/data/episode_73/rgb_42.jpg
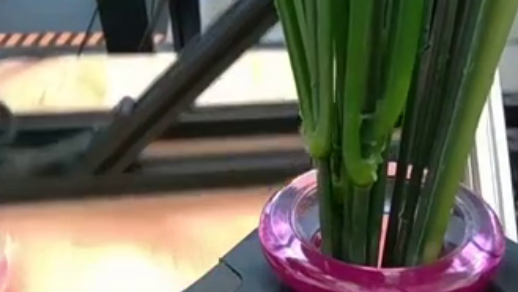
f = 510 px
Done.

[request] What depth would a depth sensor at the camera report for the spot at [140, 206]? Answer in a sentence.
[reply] Relative to the camera, the spot at [140, 206] sits at a depth of 34.2 centimeters.
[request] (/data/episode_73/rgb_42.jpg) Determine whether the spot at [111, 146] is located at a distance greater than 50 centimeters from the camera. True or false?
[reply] false
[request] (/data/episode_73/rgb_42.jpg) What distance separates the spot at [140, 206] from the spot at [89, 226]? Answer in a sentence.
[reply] The direct distance between the spot at [140, 206] and the spot at [89, 226] works out to 3.3 centimeters.
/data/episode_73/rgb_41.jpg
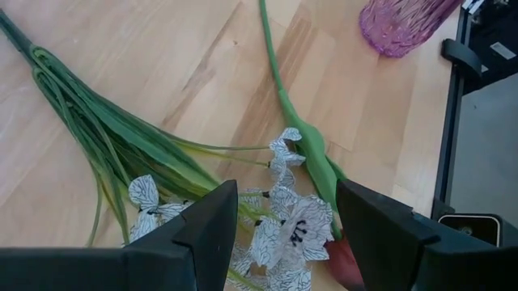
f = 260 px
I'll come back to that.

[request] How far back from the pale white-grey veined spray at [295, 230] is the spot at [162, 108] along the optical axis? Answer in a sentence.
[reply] Behind the pale white-grey veined spray at [295, 230], at a greater camera distance, sits the spot at [162, 108], by 3.1 centimeters.
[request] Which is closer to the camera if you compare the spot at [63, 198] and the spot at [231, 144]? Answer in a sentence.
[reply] Of the spot at [63, 198] and the spot at [231, 144], the lower depth value goes to the spot at [63, 198].
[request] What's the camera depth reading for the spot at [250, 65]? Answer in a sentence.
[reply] The spot at [250, 65] appears at a camera distance of 21.8 centimeters.
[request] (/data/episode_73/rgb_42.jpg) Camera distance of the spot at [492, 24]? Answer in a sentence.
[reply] The spot at [492, 24] sits 6.0 centimeters from the camera.
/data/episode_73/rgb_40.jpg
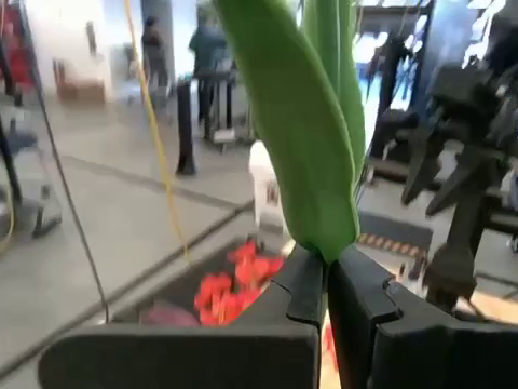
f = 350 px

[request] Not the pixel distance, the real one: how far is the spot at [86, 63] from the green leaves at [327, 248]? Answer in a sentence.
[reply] The green leaves at [327, 248] lies at a distance from the spot at [86, 63] of about 598.9 centimeters.
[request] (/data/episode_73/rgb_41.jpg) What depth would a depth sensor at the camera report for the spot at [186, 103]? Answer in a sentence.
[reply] The estimated depth of the spot at [186, 103] from the camera is 19.2 centimeters.
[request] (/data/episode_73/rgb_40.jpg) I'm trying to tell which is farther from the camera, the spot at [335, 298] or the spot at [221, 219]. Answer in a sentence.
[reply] Between the spot at [335, 298] and the spot at [221, 219], the object deeper in the scene is the spot at [221, 219].
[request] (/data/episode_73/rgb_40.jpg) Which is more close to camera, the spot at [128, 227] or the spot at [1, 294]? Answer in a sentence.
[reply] Of the spot at [1, 294] and the spot at [128, 227], the one nearer the lens is the spot at [1, 294].
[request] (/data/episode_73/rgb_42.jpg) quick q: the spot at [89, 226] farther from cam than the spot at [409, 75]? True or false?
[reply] true
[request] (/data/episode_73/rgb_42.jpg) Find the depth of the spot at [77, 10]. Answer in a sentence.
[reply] Looking through the camera, the spot at [77, 10] is about 240.9 centimeters away.
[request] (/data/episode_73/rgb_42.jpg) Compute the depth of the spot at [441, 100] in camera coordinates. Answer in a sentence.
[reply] Relative to the camera, the spot at [441, 100] sits at a depth of 6.7 centimeters.
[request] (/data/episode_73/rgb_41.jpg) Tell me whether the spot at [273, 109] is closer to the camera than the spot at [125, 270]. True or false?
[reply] false
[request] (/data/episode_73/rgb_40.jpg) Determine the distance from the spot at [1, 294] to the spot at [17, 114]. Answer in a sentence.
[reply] Measured point to point, the spot at [1, 294] and the spot at [17, 114] are 126.5 centimeters apart.
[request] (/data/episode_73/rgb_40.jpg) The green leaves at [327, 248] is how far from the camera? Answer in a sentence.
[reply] The camera sees the green leaves at [327, 248] at a depth of 9.0 centimeters.
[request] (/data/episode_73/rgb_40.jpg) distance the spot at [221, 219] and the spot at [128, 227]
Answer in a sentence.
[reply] The spot at [221, 219] and the spot at [128, 227] are 71.9 centimeters apart.
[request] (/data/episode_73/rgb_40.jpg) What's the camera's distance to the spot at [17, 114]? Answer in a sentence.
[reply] Seen from the camera, the spot at [17, 114] lies at a depth of 260.8 centimeters.
